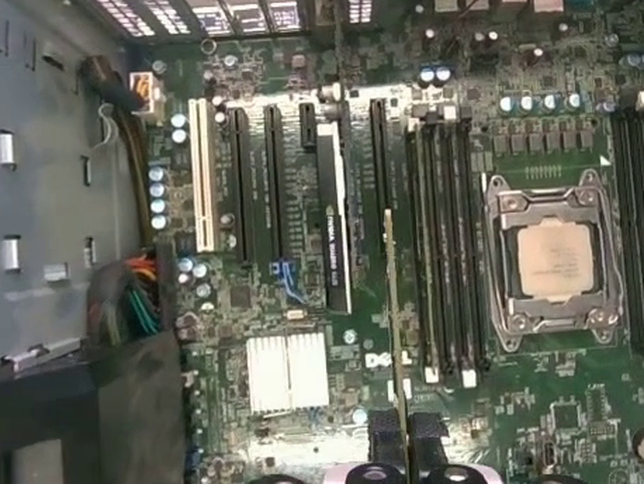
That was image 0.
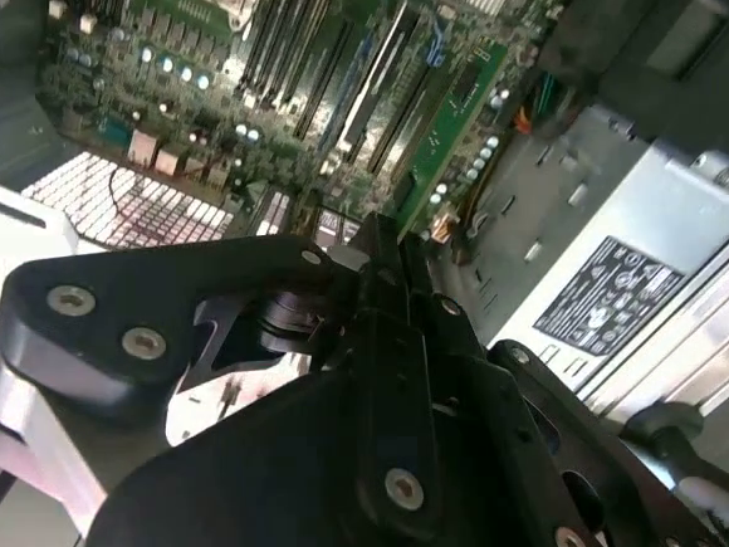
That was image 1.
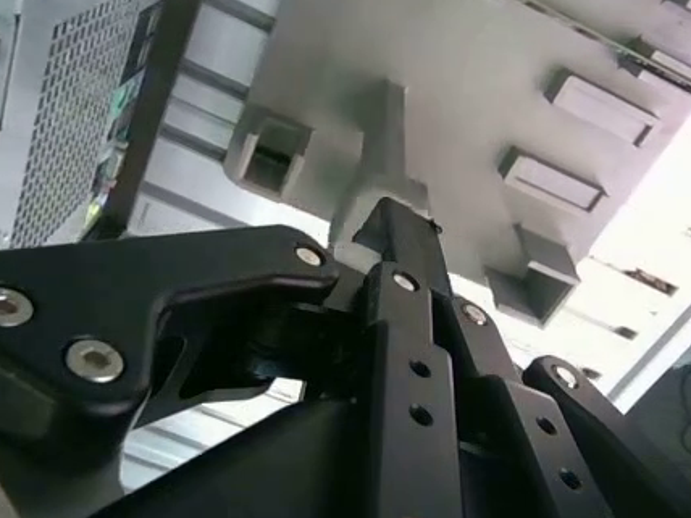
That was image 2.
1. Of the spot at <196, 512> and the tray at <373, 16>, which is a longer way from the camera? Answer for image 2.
the tray at <373, 16>
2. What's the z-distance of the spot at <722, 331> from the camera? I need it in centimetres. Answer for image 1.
47.2 centimeters
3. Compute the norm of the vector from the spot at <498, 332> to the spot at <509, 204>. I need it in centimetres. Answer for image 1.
9.8 centimeters
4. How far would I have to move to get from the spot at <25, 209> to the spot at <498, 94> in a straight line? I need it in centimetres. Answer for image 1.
29.9 centimeters
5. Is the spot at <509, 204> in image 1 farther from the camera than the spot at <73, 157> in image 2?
yes
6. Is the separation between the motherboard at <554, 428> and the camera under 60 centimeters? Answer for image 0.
yes
